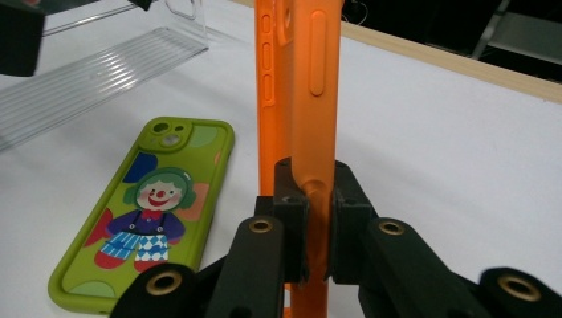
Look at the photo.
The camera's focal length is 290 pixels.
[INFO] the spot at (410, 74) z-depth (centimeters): 31.4
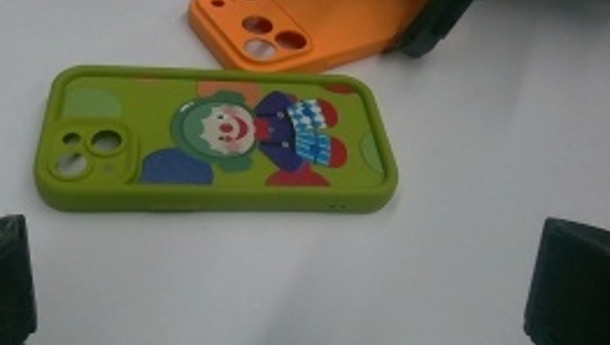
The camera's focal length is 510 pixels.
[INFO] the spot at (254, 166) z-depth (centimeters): 20.4
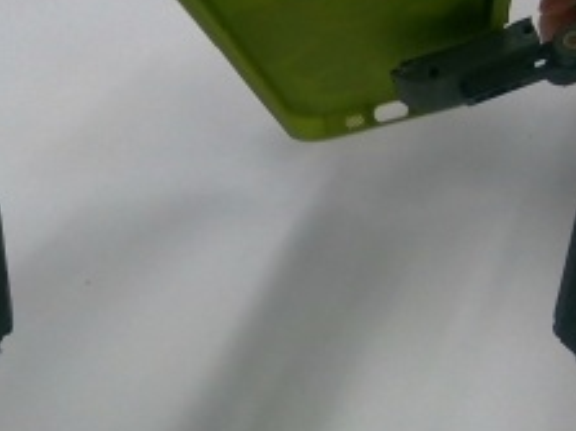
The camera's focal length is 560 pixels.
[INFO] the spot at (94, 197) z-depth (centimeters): 22.9
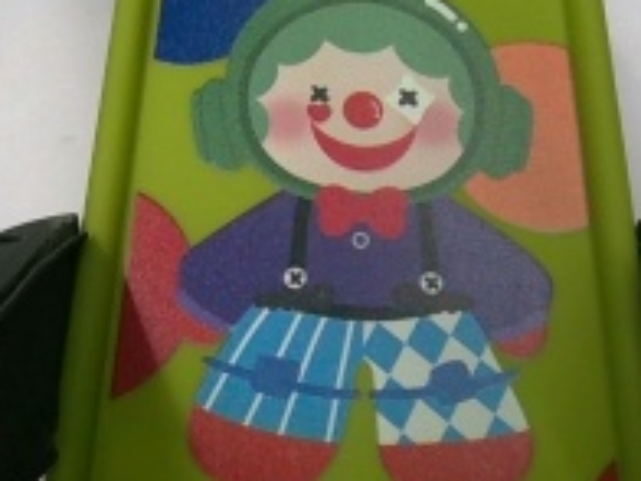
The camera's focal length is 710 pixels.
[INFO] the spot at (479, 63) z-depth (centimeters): 9.3
